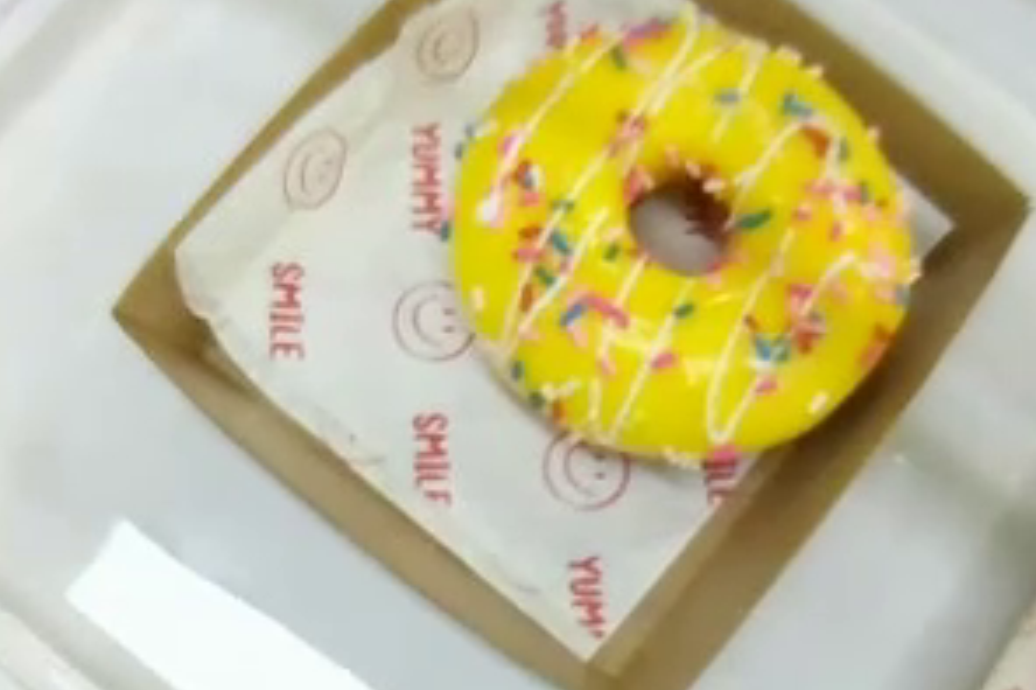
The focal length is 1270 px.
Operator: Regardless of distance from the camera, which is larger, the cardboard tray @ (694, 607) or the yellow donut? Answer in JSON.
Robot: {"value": "cardboard tray"}
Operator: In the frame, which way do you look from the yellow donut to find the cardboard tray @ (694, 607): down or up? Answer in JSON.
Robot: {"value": "down"}
